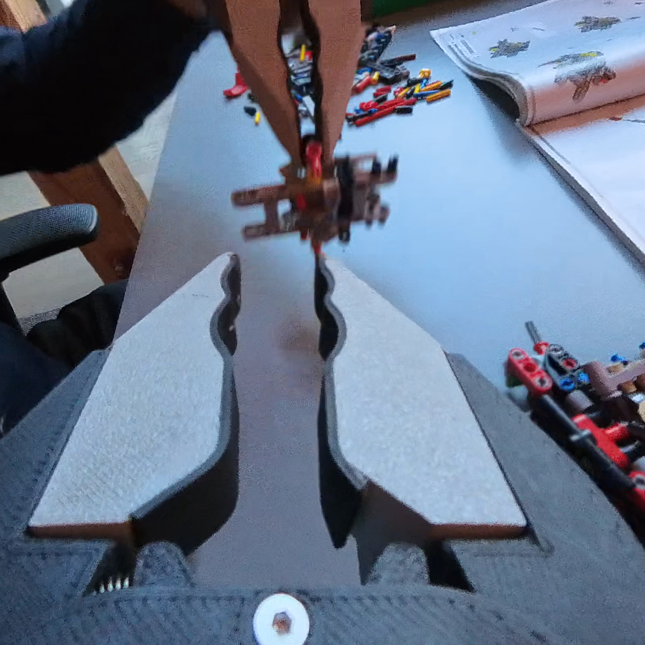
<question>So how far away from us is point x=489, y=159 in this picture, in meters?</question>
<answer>0.370 meters</answer>
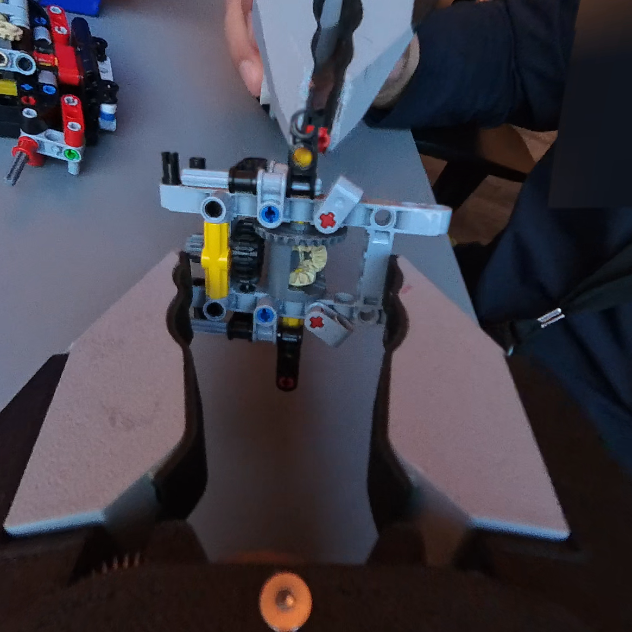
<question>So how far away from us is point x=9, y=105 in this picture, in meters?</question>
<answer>0.167 meters</answer>
